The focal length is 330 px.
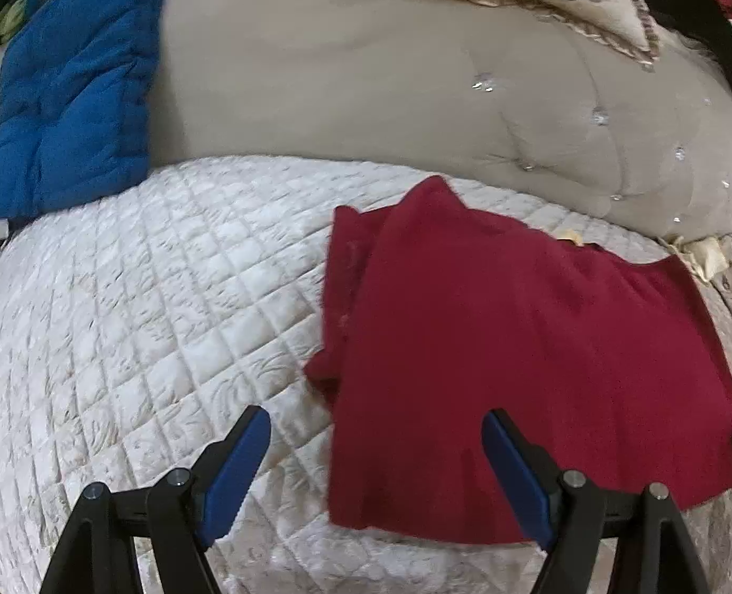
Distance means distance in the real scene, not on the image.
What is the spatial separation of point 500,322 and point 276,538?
0.173m

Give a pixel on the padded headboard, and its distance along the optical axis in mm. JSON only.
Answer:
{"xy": [389, 101], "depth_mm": 343}

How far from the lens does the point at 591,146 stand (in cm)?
31.2

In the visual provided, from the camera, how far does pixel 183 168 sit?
1.261 feet

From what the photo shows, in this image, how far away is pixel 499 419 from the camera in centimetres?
9.6

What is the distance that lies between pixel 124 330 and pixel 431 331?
0.221 m

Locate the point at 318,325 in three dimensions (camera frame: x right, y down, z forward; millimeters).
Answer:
(-32, 19, 215)

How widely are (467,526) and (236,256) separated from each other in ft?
0.822

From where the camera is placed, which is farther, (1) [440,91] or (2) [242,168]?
(2) [242,168]

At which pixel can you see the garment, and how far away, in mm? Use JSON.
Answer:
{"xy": [520, 342], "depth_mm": 178}

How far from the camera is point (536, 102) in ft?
0.984

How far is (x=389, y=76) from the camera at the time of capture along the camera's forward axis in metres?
0.323

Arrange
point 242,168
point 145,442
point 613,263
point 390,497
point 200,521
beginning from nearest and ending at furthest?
point 200,521
point 390,497
point 145,442
point 613,263
point 242,168

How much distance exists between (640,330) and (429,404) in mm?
211

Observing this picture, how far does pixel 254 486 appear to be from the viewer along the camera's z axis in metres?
0.140

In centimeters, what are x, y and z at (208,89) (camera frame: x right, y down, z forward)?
(-22.3, -30.0, 35.2)

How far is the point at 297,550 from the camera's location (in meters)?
0.118

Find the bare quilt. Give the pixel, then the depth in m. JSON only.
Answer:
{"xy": [139, 301], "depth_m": 0.216}

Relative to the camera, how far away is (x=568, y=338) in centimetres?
19.1

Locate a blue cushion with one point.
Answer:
(66, 91)

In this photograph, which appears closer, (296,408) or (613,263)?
(296,408)
